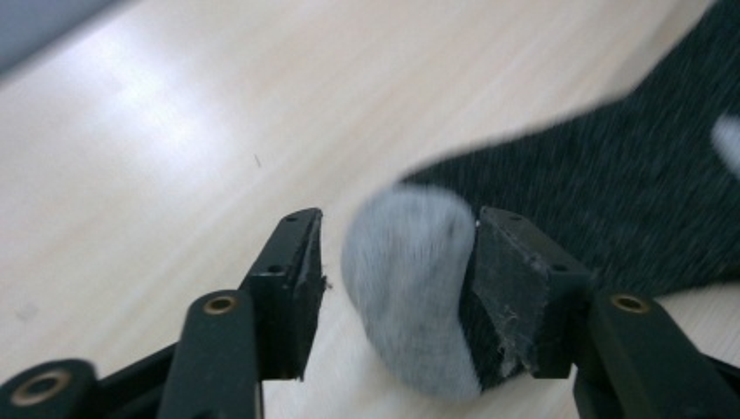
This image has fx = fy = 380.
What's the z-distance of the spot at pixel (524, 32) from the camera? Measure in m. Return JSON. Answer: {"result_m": 0.239}
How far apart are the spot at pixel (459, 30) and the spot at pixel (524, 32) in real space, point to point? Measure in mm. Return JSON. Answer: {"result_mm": 40}
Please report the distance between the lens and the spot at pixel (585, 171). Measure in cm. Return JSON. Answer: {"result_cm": 18.6}
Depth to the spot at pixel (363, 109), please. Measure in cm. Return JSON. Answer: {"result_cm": 22.9}
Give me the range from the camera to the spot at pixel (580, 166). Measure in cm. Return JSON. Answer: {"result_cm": 18.7}
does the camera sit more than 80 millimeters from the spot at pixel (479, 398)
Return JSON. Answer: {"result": true}
